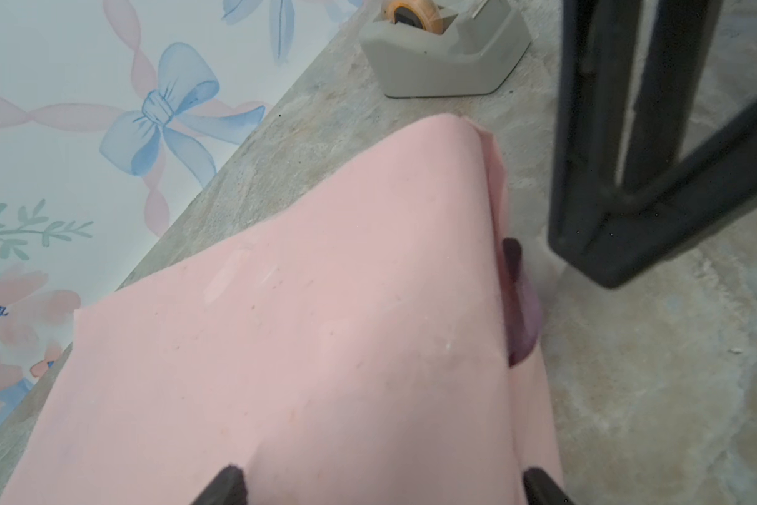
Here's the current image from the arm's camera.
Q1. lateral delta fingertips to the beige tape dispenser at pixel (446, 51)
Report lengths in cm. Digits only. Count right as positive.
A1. +4.1

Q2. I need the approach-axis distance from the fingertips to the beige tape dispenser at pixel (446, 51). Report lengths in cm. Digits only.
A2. 23.5

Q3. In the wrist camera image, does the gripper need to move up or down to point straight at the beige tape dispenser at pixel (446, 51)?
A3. up

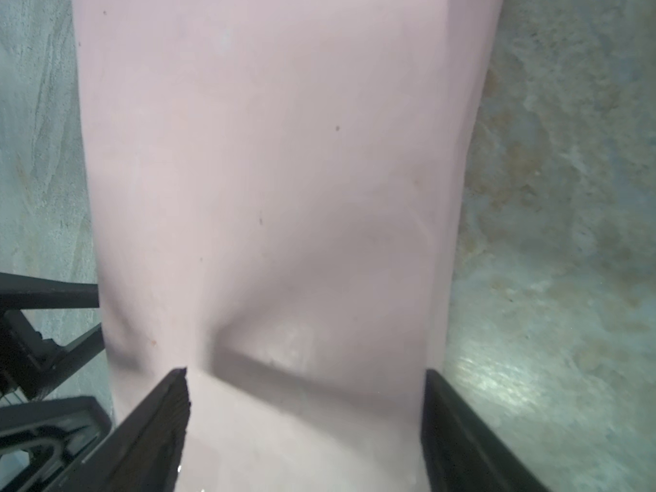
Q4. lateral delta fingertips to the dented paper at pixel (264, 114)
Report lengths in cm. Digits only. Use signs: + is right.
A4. -0.8

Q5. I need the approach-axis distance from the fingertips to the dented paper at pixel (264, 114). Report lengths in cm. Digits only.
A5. 1.9

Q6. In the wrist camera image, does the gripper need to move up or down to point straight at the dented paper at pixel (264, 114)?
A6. up

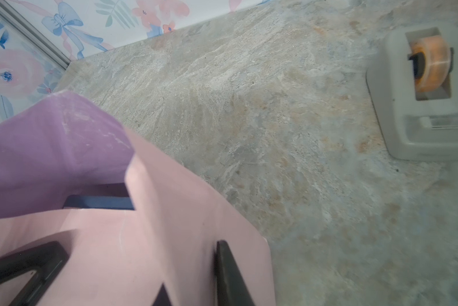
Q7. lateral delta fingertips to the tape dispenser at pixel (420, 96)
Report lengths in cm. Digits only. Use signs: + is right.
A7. +19.9

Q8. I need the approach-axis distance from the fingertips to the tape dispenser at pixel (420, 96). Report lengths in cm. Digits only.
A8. 11.0

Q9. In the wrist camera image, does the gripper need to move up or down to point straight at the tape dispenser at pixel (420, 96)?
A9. up

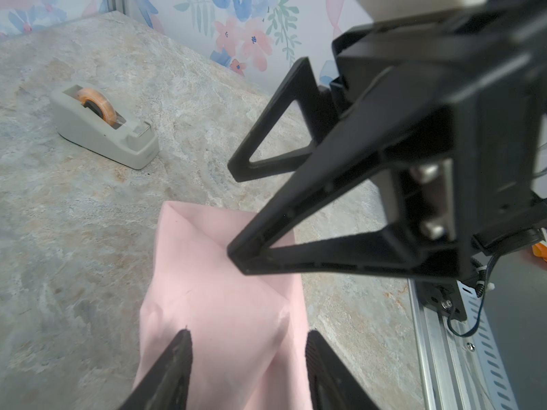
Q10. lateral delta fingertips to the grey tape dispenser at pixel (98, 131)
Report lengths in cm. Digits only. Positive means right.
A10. -18.0

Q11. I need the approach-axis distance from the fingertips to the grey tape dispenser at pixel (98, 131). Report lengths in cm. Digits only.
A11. 22.7

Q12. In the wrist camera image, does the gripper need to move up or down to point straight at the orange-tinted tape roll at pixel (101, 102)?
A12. up

